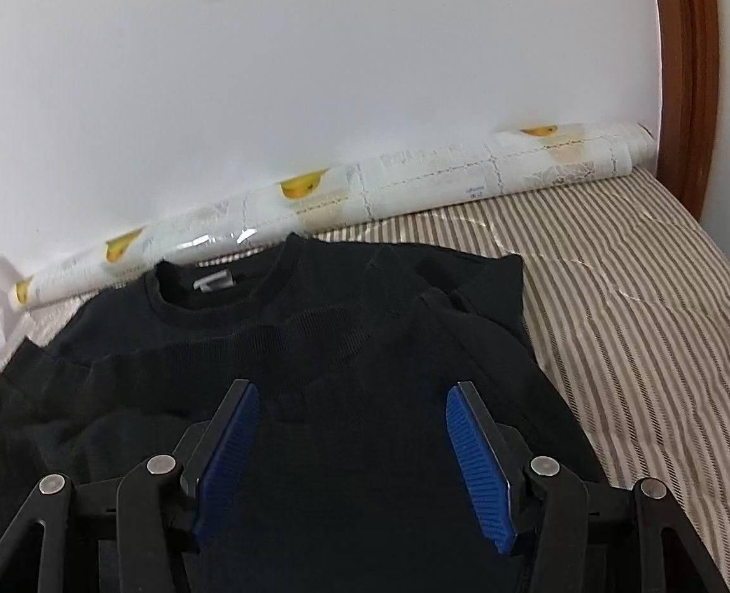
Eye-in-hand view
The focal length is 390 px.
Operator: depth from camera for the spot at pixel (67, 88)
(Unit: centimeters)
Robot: 30.2 centimeters
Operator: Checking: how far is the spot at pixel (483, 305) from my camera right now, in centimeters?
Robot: 24.1 centimeters
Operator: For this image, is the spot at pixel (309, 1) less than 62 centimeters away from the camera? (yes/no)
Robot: yes
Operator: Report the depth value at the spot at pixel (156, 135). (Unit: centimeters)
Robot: 35.6 centimeters
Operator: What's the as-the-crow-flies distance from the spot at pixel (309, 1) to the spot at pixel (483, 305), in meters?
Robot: 0.300 meters
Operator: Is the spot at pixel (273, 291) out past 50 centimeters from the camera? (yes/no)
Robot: no
